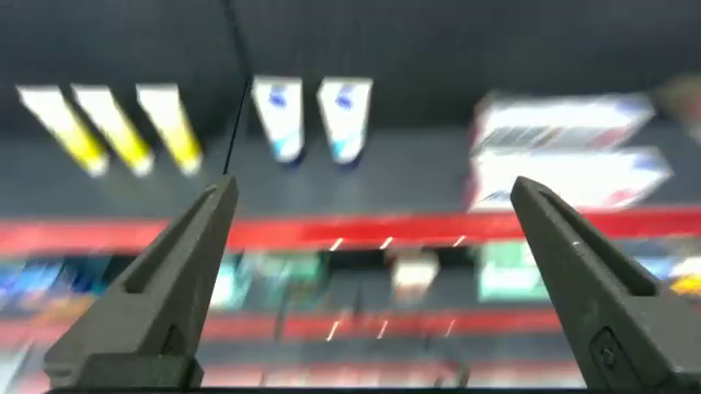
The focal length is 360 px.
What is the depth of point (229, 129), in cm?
51.4
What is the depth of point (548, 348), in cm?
105.1
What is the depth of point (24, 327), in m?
0.78
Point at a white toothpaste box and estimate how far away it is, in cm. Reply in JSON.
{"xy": [577, 122], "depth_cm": 42.9}
